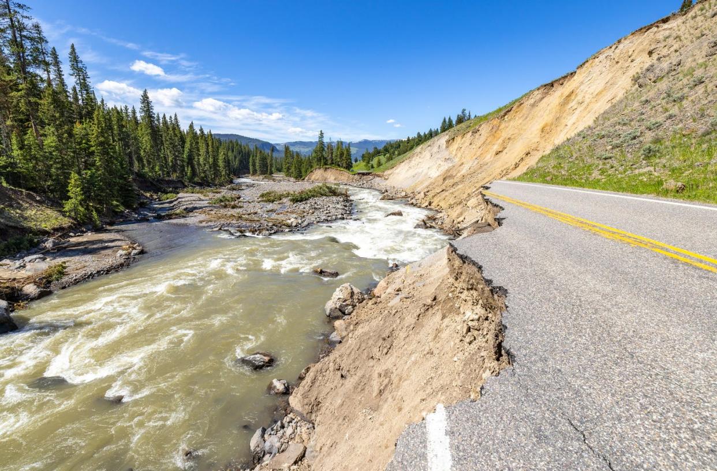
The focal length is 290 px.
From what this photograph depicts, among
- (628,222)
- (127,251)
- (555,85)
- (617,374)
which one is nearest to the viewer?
(617,374)

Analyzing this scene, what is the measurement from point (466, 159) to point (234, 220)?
34.2 meters

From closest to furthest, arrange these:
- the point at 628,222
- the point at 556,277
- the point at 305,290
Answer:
the point at 556,277
the point at 628,222
the point at 305,290

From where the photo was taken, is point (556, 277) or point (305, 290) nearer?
point (556, 277)

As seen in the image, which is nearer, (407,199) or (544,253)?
(544,253)

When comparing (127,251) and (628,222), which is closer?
(628,222)

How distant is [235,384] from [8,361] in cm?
764

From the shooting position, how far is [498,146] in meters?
38.7

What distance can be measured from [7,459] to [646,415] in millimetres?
11666

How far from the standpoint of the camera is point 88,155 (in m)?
32.8

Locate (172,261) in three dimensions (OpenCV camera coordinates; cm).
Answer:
(-1162, 163, 1823)

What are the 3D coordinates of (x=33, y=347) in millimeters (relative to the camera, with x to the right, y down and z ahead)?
(-11114, 3833, 9969)

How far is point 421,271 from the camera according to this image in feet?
32.6

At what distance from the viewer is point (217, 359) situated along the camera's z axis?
9.48m

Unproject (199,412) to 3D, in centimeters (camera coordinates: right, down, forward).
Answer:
(-419, 466, 768)

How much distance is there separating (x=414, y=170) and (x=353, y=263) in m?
48.8

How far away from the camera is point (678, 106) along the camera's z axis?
17.1 metres

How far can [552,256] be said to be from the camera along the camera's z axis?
6781 millimetres

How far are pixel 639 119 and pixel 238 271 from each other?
26957 mm

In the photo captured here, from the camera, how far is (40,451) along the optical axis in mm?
6699

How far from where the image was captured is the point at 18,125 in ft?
107

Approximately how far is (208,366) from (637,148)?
77.2ft

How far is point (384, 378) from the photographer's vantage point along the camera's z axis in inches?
232
